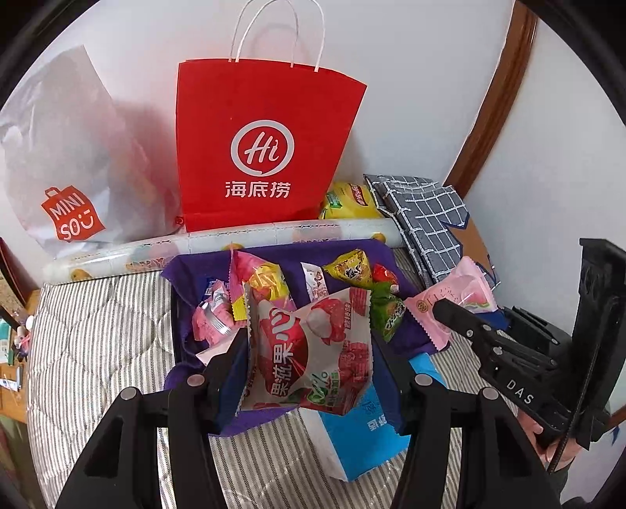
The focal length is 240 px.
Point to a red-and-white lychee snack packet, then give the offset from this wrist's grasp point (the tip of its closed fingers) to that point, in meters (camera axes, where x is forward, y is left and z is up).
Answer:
[313, 332], offset (-0.032, -0.002, 0.009)

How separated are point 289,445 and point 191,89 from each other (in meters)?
0.397

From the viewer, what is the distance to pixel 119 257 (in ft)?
0.821

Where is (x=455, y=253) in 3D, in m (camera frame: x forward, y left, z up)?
(0.444, -0.313, 0.039)

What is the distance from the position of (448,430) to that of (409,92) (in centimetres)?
53.9

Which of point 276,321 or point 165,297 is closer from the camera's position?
point 276,321

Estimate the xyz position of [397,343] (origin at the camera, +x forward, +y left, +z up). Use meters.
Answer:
(0.312, -0.124, -0.102)

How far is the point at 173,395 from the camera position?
0.199ft

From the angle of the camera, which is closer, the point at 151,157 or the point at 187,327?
the point at 187,327

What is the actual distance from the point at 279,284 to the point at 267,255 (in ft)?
0.274

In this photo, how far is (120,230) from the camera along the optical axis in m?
0.250

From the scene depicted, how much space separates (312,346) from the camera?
0.317 ft

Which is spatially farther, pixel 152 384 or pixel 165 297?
pixel 165 297

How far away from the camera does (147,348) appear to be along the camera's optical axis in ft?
0.756

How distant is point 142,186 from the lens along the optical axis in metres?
0.256

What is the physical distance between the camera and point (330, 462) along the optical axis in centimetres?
17.4

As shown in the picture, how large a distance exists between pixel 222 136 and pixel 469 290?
0.307m

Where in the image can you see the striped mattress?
(98,332)

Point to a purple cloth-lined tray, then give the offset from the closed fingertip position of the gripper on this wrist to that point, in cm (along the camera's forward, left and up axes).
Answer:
[196,269], offset (16.5, 15.0, 3.7)

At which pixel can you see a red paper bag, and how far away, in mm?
(265, 149), 280 mm

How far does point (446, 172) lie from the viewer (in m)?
0.576

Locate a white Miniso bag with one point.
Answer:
(78, 165)
